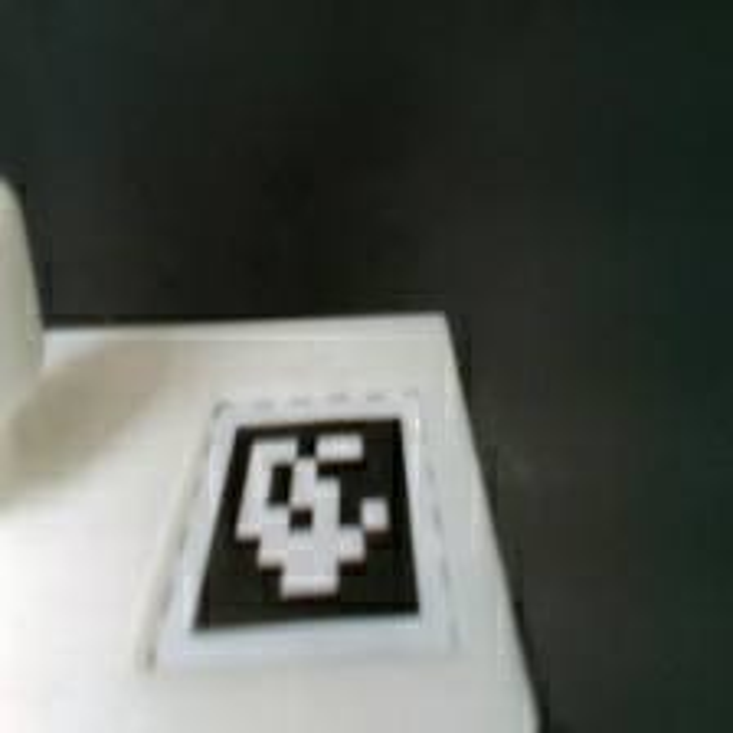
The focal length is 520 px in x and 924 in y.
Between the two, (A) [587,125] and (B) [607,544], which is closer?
(A) [587,125]

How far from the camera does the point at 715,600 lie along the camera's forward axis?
0.482 ft

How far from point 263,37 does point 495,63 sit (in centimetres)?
5.0

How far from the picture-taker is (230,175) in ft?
0.388

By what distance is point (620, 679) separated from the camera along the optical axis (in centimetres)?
15.4

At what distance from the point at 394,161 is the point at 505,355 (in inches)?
1.54

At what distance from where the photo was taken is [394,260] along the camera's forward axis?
4.85 inches

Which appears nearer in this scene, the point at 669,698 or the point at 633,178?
the point at 633,178

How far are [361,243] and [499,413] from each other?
0.043 metres

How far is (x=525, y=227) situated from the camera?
12.1 cm

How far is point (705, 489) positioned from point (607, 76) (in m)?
0.070

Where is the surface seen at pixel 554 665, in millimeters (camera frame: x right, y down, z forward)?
(54, 51, 153)

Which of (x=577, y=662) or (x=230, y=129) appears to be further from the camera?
(x=577, y=662)

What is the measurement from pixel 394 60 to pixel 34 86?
0.261 ft

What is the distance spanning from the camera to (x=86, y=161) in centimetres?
11.8

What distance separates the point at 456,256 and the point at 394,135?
0.072 ft

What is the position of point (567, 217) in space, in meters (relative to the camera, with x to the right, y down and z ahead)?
(0.046, -0.019, 0.120)

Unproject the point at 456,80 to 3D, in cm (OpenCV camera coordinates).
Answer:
(1.9, -3.5, 11.3)

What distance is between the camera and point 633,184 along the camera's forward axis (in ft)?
0.389

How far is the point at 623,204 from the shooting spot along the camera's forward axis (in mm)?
120

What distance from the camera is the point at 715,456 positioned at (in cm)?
13.6
